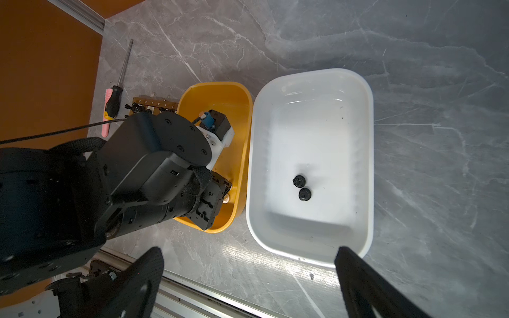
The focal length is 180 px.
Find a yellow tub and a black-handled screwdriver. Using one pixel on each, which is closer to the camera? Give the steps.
Yellow tub: pixel (225, 97), depth ≈ 36.3 cm
Black-handled screwdriver: pixel (112, 107), depth ≈ 52.9 cm
Depths: 36.3 < 52.9
Answer: yellow tub
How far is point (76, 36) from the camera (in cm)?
61.4
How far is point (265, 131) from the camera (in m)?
0.32
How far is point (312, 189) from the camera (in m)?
0.30
